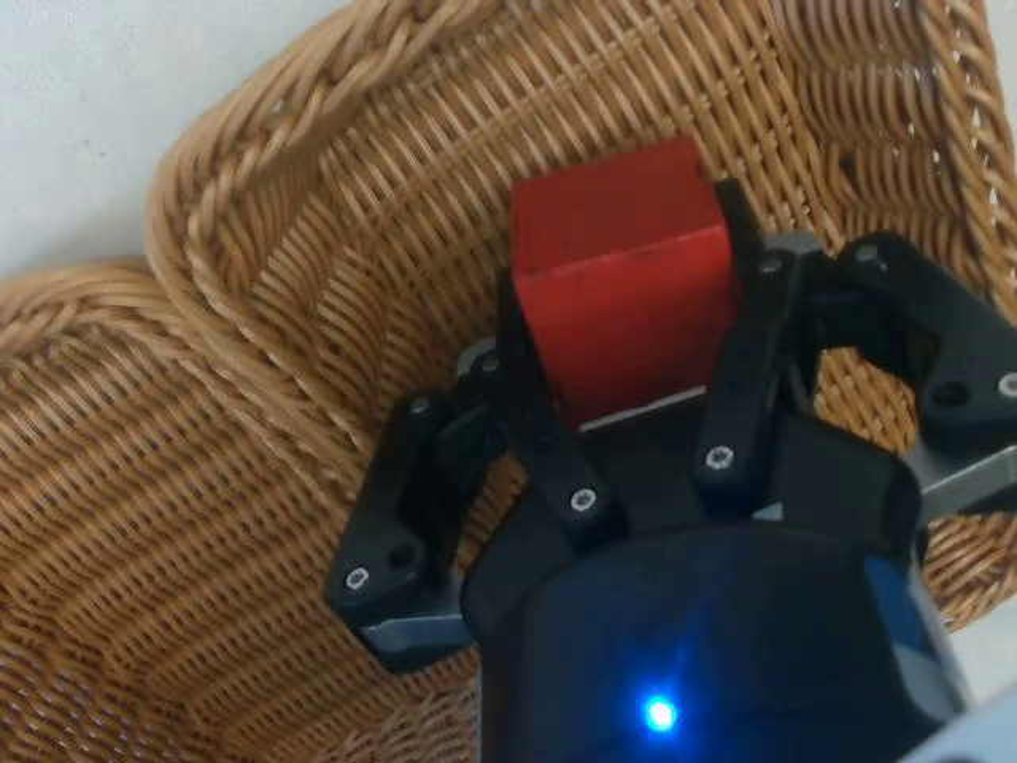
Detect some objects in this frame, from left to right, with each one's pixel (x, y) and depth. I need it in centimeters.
brown wicker basket: [166, 546], 35.7 cm
brown wicker basket: [332, 234], 27.4 cm

